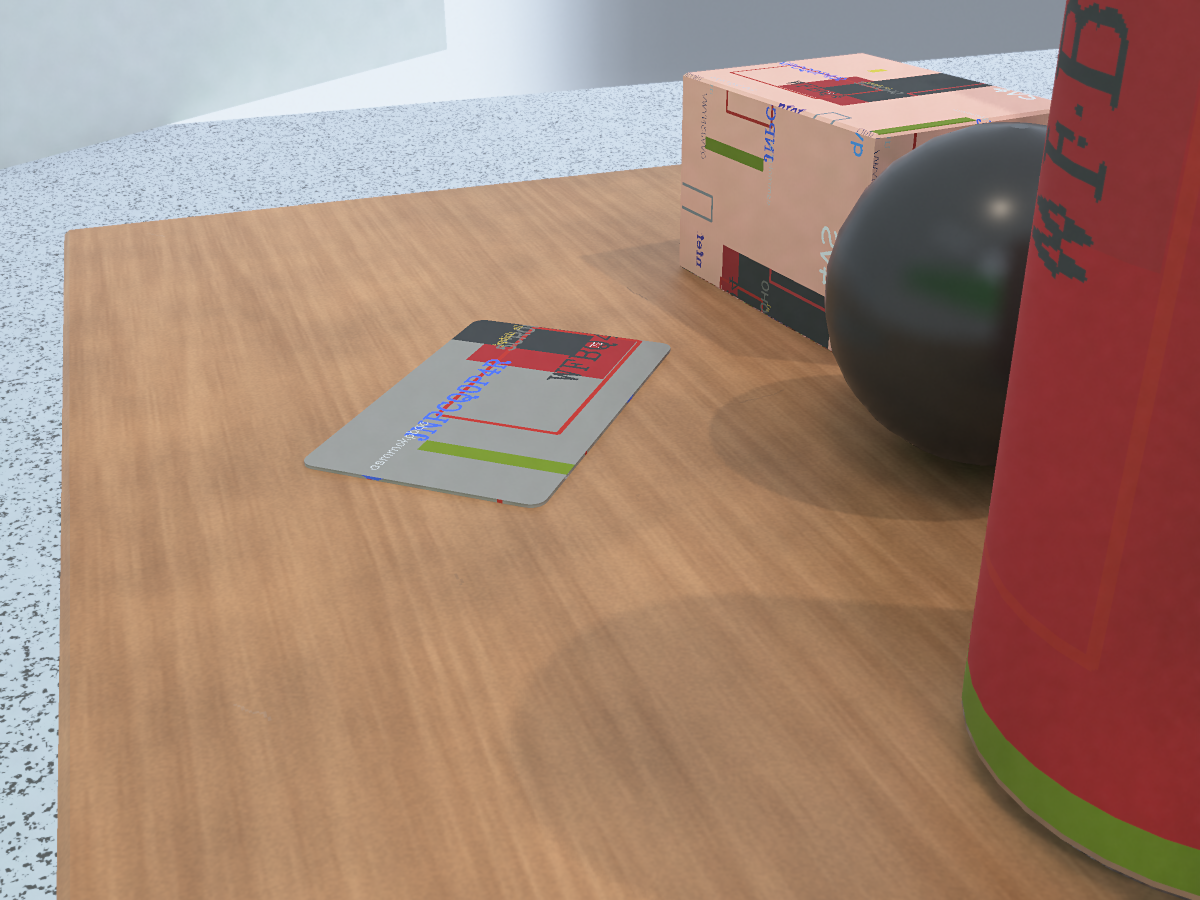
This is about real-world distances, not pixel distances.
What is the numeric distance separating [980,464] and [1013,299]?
0.042 m

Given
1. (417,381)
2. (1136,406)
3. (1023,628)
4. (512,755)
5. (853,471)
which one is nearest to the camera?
(1136,406)

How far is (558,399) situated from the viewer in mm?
286

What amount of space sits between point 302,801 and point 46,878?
4.333ft

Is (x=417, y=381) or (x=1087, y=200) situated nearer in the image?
(x=1087, y=200)

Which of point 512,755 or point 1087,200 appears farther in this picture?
point 512,755

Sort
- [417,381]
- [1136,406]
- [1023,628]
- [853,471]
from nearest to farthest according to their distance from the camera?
[1136,406]
[1023,628]
[853,471]
[417,381]

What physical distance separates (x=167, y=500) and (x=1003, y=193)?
167 millimetres

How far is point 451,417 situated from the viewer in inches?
10.97

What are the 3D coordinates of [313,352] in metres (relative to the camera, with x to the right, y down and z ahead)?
(-0.071, -0.024, 0.314)

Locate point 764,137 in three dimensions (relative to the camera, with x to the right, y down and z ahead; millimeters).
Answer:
(41, -78, 316)

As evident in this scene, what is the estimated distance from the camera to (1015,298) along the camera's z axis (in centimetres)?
21.7

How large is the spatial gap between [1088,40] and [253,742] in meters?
0.142

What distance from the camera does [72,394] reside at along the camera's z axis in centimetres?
29.3

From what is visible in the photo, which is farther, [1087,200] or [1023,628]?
[1023,628]

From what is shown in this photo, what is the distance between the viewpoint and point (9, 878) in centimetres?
131.4

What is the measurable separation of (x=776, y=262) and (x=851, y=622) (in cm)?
13.7

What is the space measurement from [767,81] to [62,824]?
247 millimetres

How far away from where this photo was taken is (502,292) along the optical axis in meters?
0.352

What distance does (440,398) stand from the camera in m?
0.287

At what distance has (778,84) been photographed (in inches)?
12.90

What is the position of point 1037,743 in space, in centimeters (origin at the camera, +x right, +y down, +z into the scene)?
(5.5, 3.7, 15.9)

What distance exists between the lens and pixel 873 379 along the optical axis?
0.785 feet
